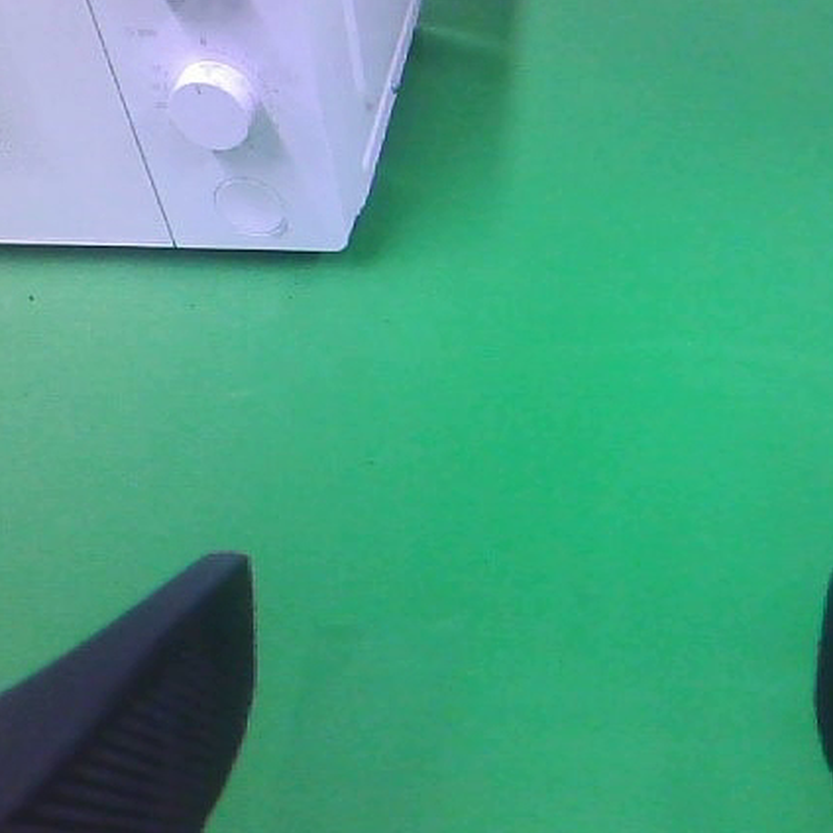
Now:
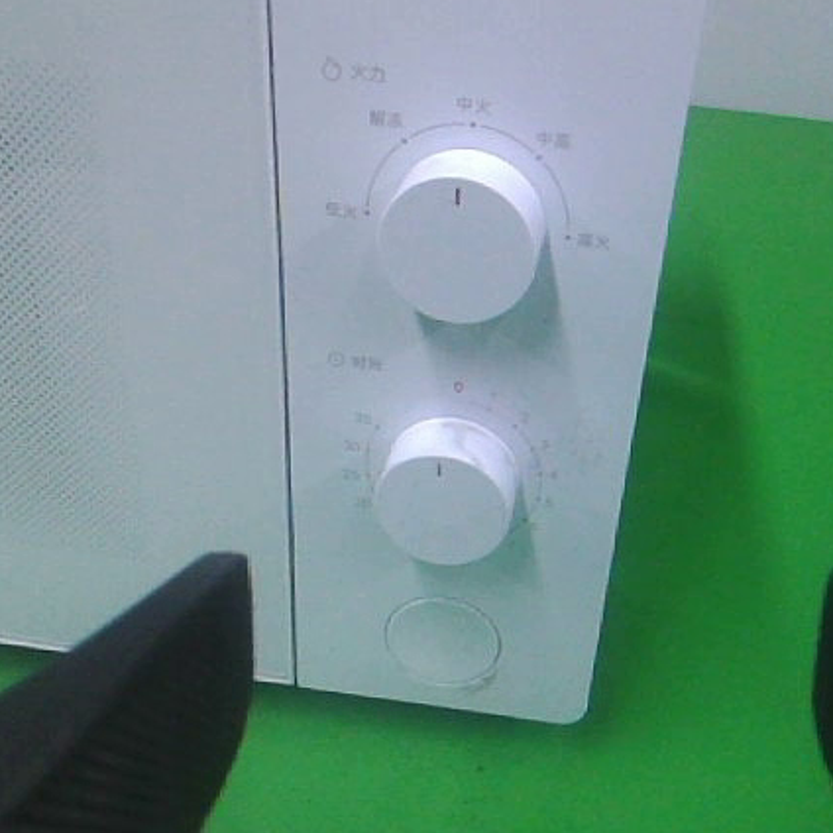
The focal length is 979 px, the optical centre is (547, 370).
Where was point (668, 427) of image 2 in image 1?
[450, 74]
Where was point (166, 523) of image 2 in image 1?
[67, 149]
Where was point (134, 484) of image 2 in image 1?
[41, 126]
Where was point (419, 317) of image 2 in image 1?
[165, 0]
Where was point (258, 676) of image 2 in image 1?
[152, 244]
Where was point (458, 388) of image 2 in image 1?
[203, 42]
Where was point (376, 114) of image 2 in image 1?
out of view
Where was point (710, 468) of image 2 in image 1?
[474, 99]
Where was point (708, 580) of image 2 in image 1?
[454, 170]
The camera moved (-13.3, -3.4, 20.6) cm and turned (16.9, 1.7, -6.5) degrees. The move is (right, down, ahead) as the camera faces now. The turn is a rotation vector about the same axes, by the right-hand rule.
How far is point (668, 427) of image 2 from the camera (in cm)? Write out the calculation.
In image 1: (450, 74)
Lens distortion: small
Corrected for the turn = (450, 74) rotated by (-16.9, -1.7, 6.5) degrees = (442, 360)
Parallax in x = 442 − 668 = -226 px
Pixels from centre = 442 − 547 = -105 px
Depth = (focal length × move right − pixels from centre × move ahead) ÷ parallax = (979 × (-13.3) − (-105) × 20.6) ÷ (-226) = (-13020.7 − (-2163)) ÷ (-226) = -10857.7 ÷ (-226) = 48.0 cm
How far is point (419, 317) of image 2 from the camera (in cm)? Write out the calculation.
In image 1: (165, 0)
Lens distortion: small
Corrected for the turn = (165, 0) rotated by (-16.9, -1.7, 6.5) degrees = (185, 263)
Parallax in x = 185 − 419 = -234 px
Pixels from centre = 185 − 547 = -362 px
Depth = (focal length × move right − pixels from centre × move ahead) ÷ parallax = (979 × (-13.3) − (-362) × 20.6) ÷ (-234) = (-13020.7 − (-7457.2)) ÷ (-234) = -5563.5 ÷ (-234) = 23.8 cm
